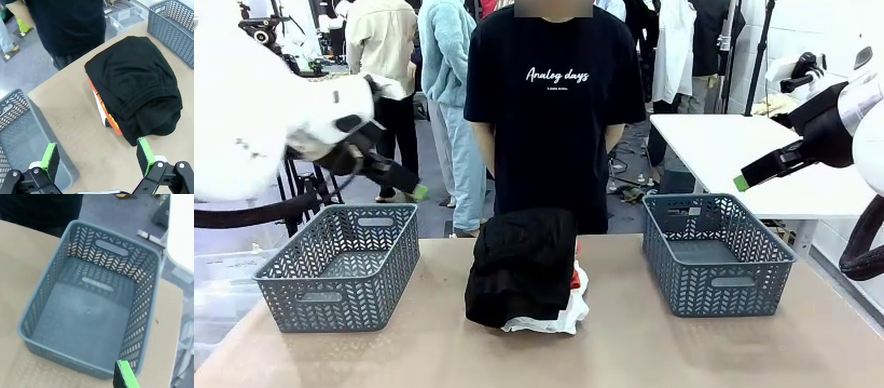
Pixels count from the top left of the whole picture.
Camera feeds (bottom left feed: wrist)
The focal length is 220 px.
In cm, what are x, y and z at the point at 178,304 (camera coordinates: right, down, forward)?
(23.6, 3.3, 59.9)

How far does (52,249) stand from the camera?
0.583 metres

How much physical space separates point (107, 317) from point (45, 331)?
0.491 ft

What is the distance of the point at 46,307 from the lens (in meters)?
0.492

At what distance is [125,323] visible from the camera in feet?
1.717

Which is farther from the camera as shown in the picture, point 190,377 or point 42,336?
point 190,377

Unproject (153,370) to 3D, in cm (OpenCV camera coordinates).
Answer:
(13.9, 18.5, 48.3)

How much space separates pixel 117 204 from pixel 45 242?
5.924 feet

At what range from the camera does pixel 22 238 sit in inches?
22.84

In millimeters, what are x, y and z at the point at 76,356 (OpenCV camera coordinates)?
(-42, 142, 454)

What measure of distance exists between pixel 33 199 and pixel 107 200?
1665mm

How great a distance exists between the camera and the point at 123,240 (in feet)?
1.625

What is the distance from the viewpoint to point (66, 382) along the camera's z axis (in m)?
0.424

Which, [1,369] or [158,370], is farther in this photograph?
[158,370]

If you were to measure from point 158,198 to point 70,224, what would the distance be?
235.6cm

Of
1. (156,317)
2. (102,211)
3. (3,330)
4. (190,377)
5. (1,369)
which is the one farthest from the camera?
(102,211)

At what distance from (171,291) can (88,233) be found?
0.295 metres

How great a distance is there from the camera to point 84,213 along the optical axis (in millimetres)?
1982

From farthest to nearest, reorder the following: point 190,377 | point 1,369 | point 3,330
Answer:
point 190,377 → point 3,330 → point 1,369

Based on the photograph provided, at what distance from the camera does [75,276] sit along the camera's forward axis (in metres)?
0.552

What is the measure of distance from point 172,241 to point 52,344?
1.813 ft

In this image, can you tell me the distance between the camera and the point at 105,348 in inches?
18.92

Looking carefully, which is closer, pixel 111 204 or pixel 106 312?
pixel 106 312
